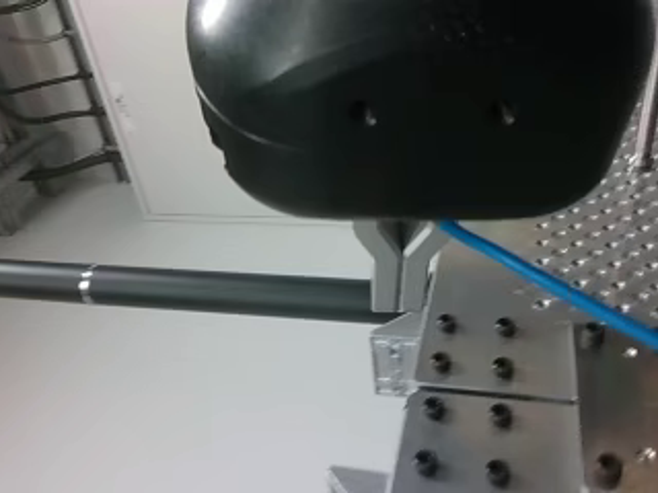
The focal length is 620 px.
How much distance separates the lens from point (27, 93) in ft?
6.343

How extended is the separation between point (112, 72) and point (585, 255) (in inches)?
59.38

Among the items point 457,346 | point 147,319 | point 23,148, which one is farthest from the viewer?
point 23,148

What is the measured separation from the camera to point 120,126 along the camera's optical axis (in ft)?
5.645

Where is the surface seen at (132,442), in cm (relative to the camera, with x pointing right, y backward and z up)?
(-37.0, -118.6, -37.1)

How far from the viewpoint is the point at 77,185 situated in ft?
7.055

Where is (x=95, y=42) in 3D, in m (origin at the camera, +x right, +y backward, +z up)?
(-0.576, -1.591, 0.505)

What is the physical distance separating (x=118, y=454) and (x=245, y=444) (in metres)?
0.238

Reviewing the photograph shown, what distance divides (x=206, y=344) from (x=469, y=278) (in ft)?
3.652

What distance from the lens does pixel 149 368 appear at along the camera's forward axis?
135.5cm

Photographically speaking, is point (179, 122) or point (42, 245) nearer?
point (179, 122)

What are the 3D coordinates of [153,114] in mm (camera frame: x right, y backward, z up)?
(-459, -1670, 346)

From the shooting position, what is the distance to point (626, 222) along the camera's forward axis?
39.9 cm

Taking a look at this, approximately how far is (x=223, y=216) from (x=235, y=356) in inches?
22.43

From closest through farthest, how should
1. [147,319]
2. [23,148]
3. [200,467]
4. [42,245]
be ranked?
[200,467]
[147,319]
[42,245]
[23,148]

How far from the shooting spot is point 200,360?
135.7 cm

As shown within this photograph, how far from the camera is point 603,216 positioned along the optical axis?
40.4cm

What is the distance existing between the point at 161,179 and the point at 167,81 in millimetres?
304

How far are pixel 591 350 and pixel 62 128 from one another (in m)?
2.009

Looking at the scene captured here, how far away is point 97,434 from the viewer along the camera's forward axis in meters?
1.214

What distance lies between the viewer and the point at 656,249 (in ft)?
1.207

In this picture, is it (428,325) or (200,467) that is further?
(200,467)

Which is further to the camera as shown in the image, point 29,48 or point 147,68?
point 29,48
